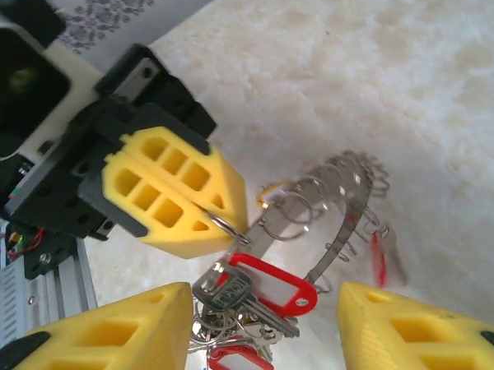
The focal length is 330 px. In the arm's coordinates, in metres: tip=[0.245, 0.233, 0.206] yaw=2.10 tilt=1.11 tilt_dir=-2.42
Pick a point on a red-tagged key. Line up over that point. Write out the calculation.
Red-tagged key: at (284, 292)
Going straight down, the gripper lands at: (354, 363)
Offset right in the image ~ -0.008 m
Offset up in the image ~ 0.015 m
Image right, in the arm's axes = (cos(yaw), sin(yaw)) = (cos(2.10), sin(2.10)) = (-0.505, 0.863)
Image up, in the arm's axes = (-sin(yaw), cos(yaw)) = (-0.863, -0.505)
Move = offset right * image right + offset up * image up = -0.008 * (-0.505, 0.863) + 0.015 * (-0.863, -0.505) = (-0.009, -0.014) m
Target = tip + move = (0.245, 0.233) + (-0.009, -0.014) = (0.236, 0.219) m
Length of the move = sqrt((-0.009)**2 + (-0.014)**2) = 0.017 m
Already lined up (within 0.02 m)? 0.017 < 0.02, so yes
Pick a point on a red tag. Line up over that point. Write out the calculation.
Red tag: at (377, 252)
Going straight down, the gripper lands at: (354, 363)
Offset right in the image ~ 0.033 m
Offset up in the image ~ 0.083 m
Image right, in the arm's axes = (cos(yaw), sin(yaw)) = (cos(2.10), sin(2.10)) = (-0.505, 0.863)
Image up, in the arm's axes = (-sin(yaw), cos(yaw)) = (-0.863, -0.505)
Move = offset right * image right + offset up * image up = 0.033 * (-0.505, 0.863) + 0.083 * (-0.863, -0.505) = (-0.088, -0.013) m
Target = tip + move = (0.245, 0.233) + (-0.088, -0.013) = (0.157, 0.220) m
Length of the move = sqrt((-0.088)**2 + (-0.013)**2) = 0.089 m
Already lined up (within 0.02 m)? 0.089 >= 0.02, so no
